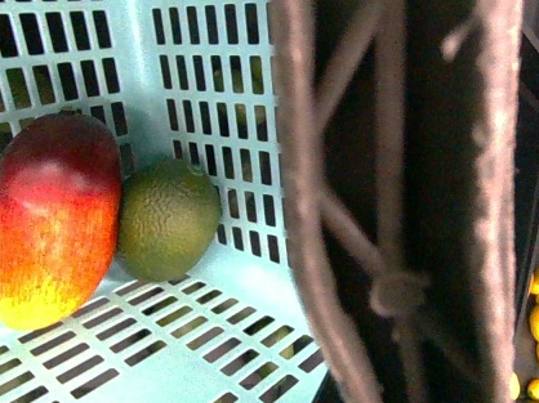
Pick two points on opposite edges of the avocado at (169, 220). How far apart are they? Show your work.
True size: about 7.0 cm
Endpoints: (164, 281), (175, 160)
Apparent size = sqrt((175 - 164)^2 + (281 - 160)^2) = 121 px
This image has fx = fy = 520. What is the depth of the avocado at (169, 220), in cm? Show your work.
Distance = focal length * true size / apparent size = 520 * 7.0 / 121 = 30.1 cm
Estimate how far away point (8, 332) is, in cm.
27.9
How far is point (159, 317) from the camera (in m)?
0.297
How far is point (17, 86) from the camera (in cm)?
26.3
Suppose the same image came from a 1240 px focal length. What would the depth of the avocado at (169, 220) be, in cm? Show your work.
Distance = focal length * true size / apparent size = 1240 * 7.0 / 121 = 71.7 cm
